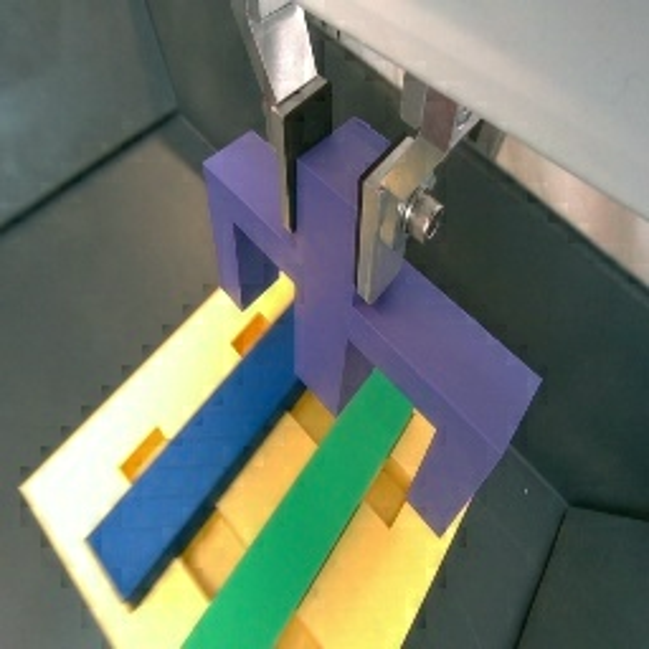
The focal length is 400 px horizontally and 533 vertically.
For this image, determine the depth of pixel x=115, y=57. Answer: I'd say 18 in.
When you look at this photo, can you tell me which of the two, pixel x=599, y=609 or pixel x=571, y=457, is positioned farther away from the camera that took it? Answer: It would be pixel x=571, y=457.
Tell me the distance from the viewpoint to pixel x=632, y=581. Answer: That's 11 in.
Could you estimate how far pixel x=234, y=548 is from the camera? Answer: The depth is 11 in.
